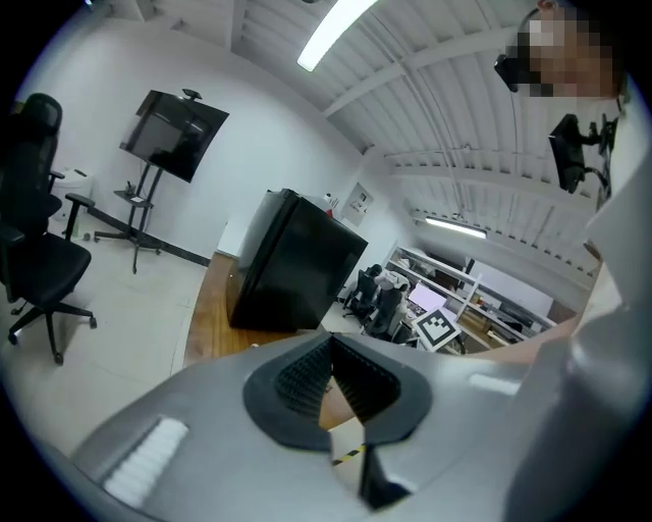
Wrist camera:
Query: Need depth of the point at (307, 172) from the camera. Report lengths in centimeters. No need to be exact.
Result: Around 197cm
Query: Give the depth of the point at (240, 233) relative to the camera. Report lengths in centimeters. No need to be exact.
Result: Around 141cm
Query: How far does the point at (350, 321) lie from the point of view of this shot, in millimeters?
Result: Around 2673mm
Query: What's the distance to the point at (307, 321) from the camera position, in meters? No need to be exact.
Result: Around 0.62m
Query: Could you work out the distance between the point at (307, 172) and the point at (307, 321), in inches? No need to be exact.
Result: Around 79in
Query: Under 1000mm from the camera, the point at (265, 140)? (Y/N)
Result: N
